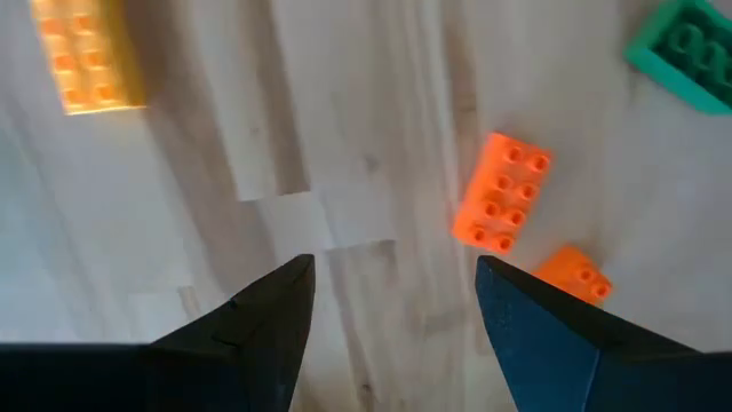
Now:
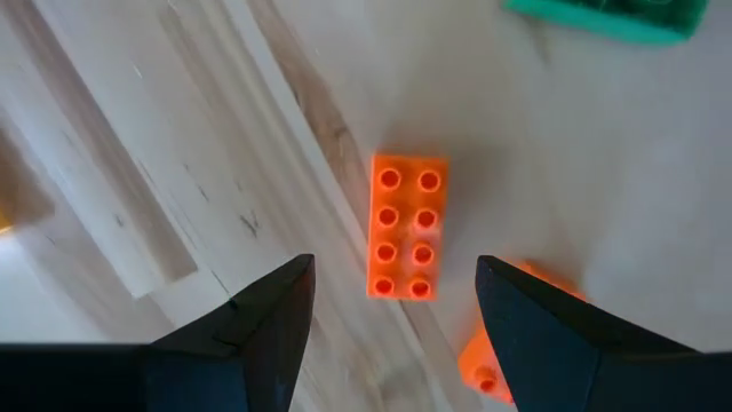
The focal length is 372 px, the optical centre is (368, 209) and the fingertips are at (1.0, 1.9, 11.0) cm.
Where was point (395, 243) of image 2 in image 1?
[500, 204]
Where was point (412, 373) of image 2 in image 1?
[455, 316]
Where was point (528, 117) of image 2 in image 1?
[607, 140]
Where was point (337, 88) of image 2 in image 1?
[480, 75]
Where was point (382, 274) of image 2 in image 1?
[482, 225]
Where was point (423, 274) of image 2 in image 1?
[510, 233]
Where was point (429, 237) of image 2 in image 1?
[525, 206]
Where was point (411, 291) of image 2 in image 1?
[498, 244]
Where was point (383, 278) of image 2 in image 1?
[481, 229]
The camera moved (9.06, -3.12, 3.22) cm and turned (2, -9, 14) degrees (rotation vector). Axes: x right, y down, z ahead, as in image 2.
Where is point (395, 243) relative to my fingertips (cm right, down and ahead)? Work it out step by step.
Match in image 1: (500, 204)
Lens distortion: small
With the camera's turn undone = (500, 204) rotated by (-2, 9, -14) degrees = (565, 176)
Disparity in x = 565 - 395 = 170 px
Pixels from centre = 565 - 368 = 197 px
Depth = (focal length * move right - pixels from centre * move ahead) / disparity = (372 * 9.06 - 197 * 3.22) / 170 = (3370.32 - 634.34) / 170 = 2735.98 / 170 = 16.1 cm
Right of the camera = (x - centre x) * depth / focal length = (395 - 368) * 16.1 / 372 = 1.2 cm
Down from the camera = (y - centre y) * depth / focal length = (243 - 209) * 16.1 / 372 = 1.5 cm
Offset = (right, down, depth) - fingertips = (1.2, 1.5, 16.1) - (1.0, 1.9, 11.0) = (0.2, -0.4, 5.1) cm
If I closed now, would that point be between the fingertips? no
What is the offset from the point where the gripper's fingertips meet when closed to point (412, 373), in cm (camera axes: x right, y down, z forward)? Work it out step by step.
Match in image 1: (455, 316)
Lens distortion: small
With the camera's turn undone = (455, 316) rotated by (-2, 9, -14) degrees = (547, 303)
Disparity in x = 547 - 412 = 135 px
Pixels from centre = 547 - 368 = 179 px
Depth = (focal length * move right - pixels from centre * move ahead) / disparity = (372 * 9.06 - 179 * 3.22) / 135 = (3370.32 - 576.38) / 135 = 2793.94 / 135 = 20.7 cm
Right of the camera = (x - centre x) * depth / focal length = (412 - 368) * 20.7 / 372 = 2.4 cm
Down from the camera = (y - centre y) * depth / focal length = (373 - 209) * 20.7 / 372 = 9.1 cm
Offset = (right, down, depth) - fingertips = (2.4, 9.1, 20.7) - (1.0, 1.9, 11.0) = (1.4, 7.2, 9.7) cm
If I closed now, would that point be between the fingertips? no
